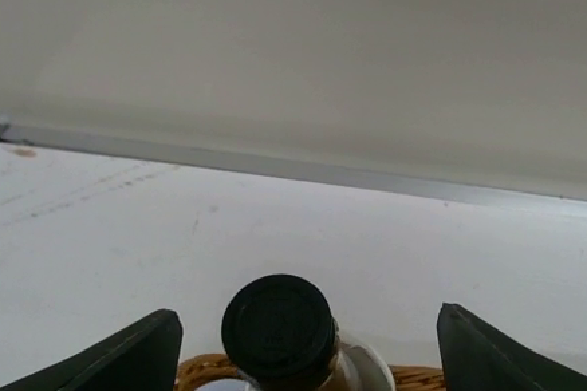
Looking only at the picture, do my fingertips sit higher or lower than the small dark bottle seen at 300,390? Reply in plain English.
The fingertips are higher in the picture.
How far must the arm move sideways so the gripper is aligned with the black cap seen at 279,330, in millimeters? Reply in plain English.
That's 7 mm left.
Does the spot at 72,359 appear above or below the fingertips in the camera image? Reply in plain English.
In the camera image, the spot at 72,359 is below the fingertips.
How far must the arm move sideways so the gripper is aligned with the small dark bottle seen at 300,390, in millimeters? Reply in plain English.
That's 2 mm left.
